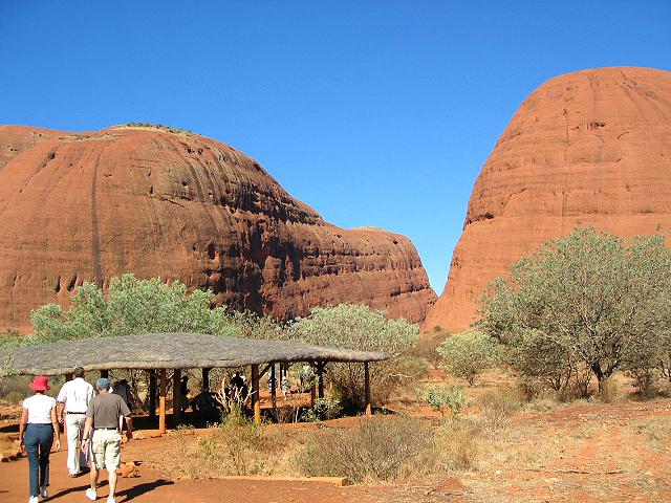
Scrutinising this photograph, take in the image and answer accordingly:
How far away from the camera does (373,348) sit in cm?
2400

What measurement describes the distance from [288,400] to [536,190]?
43.0 m

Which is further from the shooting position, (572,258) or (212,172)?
(212,172)

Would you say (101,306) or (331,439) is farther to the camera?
(101,306)

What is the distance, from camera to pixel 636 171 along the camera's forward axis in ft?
190

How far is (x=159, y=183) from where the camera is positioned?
182ft

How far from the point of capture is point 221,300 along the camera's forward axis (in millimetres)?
55031

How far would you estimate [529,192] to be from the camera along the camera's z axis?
61156 millimetres

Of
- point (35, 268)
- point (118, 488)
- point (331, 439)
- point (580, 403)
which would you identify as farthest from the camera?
point (35, 268)

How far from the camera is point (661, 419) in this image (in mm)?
13281

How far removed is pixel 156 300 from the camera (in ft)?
82.4

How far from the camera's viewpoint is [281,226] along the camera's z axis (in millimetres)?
70000

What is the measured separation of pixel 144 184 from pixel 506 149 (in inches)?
1364

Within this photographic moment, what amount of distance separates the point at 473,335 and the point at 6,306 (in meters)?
33.8

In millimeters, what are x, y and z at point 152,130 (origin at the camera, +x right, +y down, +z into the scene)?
(-18273, -12095, 66250)

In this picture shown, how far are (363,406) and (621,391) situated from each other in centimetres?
853

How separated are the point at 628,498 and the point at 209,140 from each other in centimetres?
6234

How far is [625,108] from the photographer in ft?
198

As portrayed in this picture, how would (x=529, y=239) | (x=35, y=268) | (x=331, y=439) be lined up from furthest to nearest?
(x=529, y=239), (x=35, y=268), (x=331, y=439)

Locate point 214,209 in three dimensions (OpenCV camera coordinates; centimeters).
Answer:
(-1070, -375, 5859)

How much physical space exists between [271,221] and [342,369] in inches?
1811

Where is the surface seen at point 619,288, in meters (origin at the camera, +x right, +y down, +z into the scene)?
(8.33, 1.09, 19.48)

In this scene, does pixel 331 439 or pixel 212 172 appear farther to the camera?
pixel 212 172
